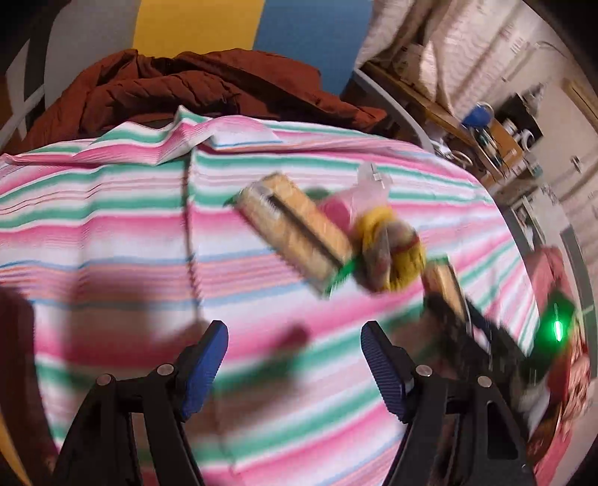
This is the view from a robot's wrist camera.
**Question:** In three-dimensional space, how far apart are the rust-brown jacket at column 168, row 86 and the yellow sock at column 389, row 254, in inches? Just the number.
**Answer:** 14.1

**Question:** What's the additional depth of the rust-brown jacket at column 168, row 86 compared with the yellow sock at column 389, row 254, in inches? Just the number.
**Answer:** 2.3

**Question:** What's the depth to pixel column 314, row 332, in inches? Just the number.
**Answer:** 6.1

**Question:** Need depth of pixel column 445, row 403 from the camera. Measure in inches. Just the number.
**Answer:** 2.1

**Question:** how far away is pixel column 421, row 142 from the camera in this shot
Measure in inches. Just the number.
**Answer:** 18.2

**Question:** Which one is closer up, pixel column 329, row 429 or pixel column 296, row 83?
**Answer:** pixel column 329, row 429

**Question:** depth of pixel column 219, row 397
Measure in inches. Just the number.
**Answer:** 4.5

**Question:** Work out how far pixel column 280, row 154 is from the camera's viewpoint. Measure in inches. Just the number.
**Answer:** 8.6

